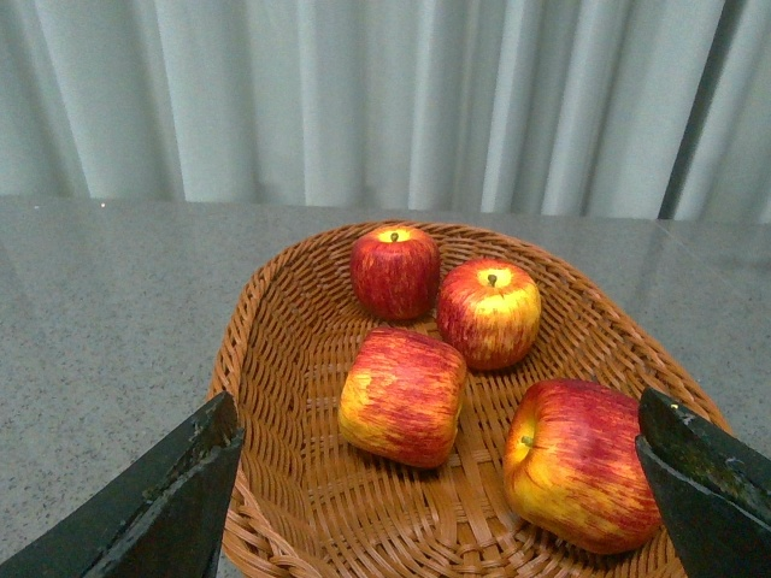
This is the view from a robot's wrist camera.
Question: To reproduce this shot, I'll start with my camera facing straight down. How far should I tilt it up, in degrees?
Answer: 61

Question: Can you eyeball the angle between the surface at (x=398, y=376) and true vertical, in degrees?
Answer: 53

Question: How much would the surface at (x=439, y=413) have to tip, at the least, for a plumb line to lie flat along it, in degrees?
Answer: 26

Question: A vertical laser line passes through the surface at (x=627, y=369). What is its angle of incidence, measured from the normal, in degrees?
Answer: 66

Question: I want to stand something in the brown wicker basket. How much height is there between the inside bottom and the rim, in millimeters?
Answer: 61

